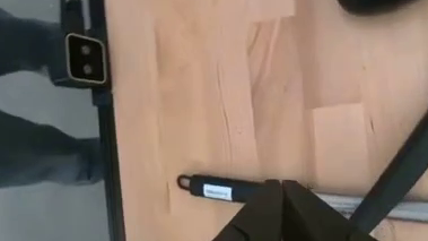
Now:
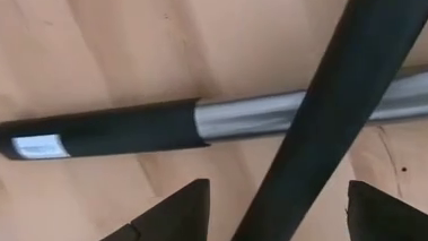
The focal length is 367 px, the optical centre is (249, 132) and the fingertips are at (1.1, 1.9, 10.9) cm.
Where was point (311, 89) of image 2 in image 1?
[368, 196]
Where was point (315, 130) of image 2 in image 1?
[366, 214]
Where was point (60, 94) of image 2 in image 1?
[231, 168]
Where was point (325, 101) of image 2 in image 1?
[373, 202]
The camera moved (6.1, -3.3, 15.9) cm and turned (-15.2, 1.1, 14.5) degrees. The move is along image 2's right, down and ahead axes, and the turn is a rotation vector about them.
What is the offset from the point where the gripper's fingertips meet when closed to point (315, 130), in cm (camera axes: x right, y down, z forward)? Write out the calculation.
Same point in image 1: (366, 214)
Lens distortion: small
Corrected for the turn = (366, 214) rotated by (15.2, -1.1, -14.5) degrees = (361, 86)
Disparity in x = 361 - 315 = 46 px
Pixels from centre = 361 - 249 = 112 px
Depth = (focal length * move right - pixels from centre * move ahead) / disparity = (367 * 6.1 - 112 * 15.9) / 46 = (2238.7 - 1780.8) / 46 = 457.9 / 46 = 10.0 cm
Right of the camera = (x - centre x) * depth / focal length = (315 - 249) * 10.0 / 367 = 1.8 cm
Down from the camera = (y - centre y) * depth / focal length = (130 - 132) * 10.0 / 367 = -0.1 cm
Offset = (right, down, depth) - fingertips = (1.8, -0.1, 10.0) - (1.1, 1.9, 10.9) = (0.7, -2.0, -0.9) cm
Between the fingers? no
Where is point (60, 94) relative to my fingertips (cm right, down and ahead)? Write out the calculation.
Same point in image 1: (231, 168)
Lens distortion: small
Corrected for the turn = (231, 168) rotated by (15.2, -1.1, -14.5) degrees = (221, 75)
Disparity in x = 221 - 60 = 161 px
Pixels from centre = 221 - 249 = -28 px
Depth = (focal length * move right - pixels from centre * move ahead) / disparity = (367 * 6.1 - (-28) * 15.9) / 161 = (2238.7 - (-445.2)) / 161 = 2683.9 / 161 = 16.7 cm
Right of the camera = (x - centre x) * depth / focal length = (60 - 249) * 16.7 / 367 = -8.6 cm
Down from the camera = (y - centre y) * depth / focal length = (94 - 132) * 16.7 / 367 = -1.7 cm
Offset = (right, down, depth) - fingertips = (-8.6, -1.7, 16.7) - (1.1, 1.9, 10.9) = (-9.7, -3.6, 5.8) cm
Between the fingers? no
